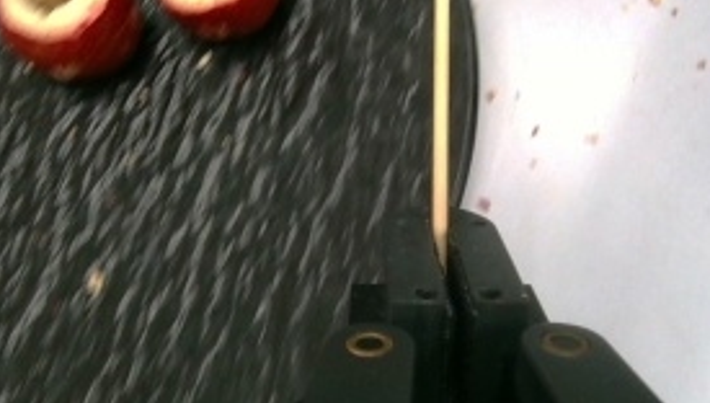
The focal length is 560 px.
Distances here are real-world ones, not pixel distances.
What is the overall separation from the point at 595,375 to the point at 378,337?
2.7 cm

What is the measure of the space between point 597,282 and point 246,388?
0.290 feet

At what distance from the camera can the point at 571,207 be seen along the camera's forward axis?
5.59 inches

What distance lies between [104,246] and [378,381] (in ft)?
0.307

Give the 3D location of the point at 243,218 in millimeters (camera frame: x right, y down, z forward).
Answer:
(-26, 4, 133)

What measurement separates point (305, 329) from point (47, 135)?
8.2cm

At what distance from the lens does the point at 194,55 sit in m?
0.144

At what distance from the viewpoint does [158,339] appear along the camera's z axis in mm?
126

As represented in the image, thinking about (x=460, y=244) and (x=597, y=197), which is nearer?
(x=460, y=244)

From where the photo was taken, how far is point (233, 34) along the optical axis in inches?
5.53

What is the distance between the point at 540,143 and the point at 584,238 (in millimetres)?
27

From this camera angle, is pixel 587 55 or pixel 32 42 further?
pixel 587 55

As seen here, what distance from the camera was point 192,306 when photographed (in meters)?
0.128

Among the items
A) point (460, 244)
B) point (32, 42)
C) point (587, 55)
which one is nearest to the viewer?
point (460, 244)

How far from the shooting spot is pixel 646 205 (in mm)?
142

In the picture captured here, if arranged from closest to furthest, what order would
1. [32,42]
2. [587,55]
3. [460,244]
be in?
[460,244]
[32,42]
[587,55]

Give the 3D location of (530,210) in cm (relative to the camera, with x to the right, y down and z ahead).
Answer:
(4.5, 0.2, 14.2)

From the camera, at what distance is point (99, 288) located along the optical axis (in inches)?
5.16

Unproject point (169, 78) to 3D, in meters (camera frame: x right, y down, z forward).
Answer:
(-0.046, -0.031, 0.143)

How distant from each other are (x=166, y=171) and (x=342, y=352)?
0.279ft

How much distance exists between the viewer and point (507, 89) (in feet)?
0.491

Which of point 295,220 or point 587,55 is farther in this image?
point 587,55

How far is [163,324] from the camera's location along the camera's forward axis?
127 millimetres
